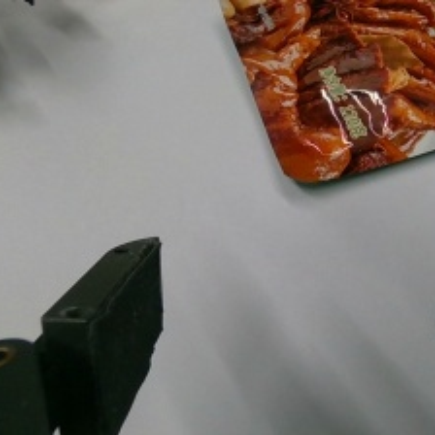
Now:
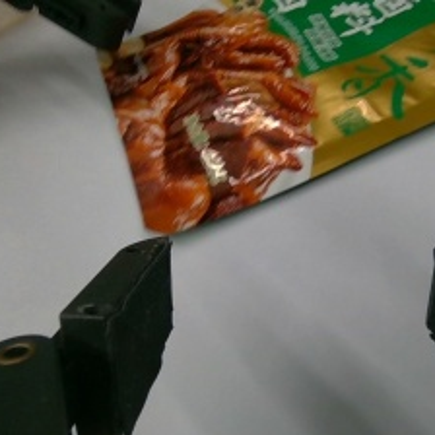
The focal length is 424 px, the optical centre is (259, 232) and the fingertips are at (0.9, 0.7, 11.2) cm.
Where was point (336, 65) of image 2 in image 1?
out of view
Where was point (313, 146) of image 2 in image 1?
out of view
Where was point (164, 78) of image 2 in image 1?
[294, 29]
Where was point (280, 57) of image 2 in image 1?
[423, 15]
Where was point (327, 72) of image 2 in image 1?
out of view
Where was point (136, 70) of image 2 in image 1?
[261, 22]
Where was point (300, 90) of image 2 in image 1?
out of view
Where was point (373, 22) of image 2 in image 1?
out of view
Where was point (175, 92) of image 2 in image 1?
[308, 43]
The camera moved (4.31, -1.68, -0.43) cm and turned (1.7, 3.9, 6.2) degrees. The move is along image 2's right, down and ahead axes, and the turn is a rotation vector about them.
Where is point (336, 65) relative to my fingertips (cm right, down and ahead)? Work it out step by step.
Match in image 1: out of view, so can't triangulate
Depth by eye ≈ 21.1 cm
Right of the camera = (x - centre x) × depth / focal length = (336 - 259) × 21.1 / 424 = 3.8 cm
Down from the camera = (y - centre y) × depth / focal length = (65 - 232) × 21.1 / 424 = -8.3 cm
Offset = (right, down, depth) - fingertips = (3.8, -8.3, 21.1) - (0.9, 0.7, 11.2) = (2.9, -9.0, 9.9) cm
Is that point where the fingertips would close? no
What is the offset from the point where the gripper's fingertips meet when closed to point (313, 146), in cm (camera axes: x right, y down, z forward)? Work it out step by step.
Match in image 1: out of view, so can't triangulate
Depth by eye ≈ 18.7 cm
Right of the camera = (x - centre x) × depth / focal length = (313 - 259) × 18.7 / 424 = 2.4 cm
Down from the camera = (y - centre y) × depth / focal length = (146 - 232) × 18.7 / 424 = -3.8 cm
Offset = (right, down, depth) - fingertips = (2.4, -3.8, 18.7) - (0.9, 0.7, 11.2) = (1.5, -4.5, 7.5) cm
Is that point where the fingertips would close? no
